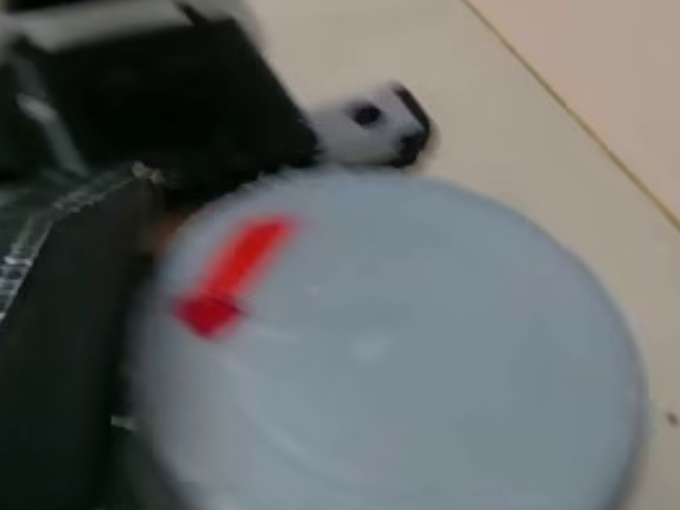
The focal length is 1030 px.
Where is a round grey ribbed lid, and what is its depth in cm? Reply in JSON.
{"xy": [404, 425], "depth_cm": 8.2}
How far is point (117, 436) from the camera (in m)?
0.08
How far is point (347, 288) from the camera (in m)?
0.09
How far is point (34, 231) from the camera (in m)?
0.07
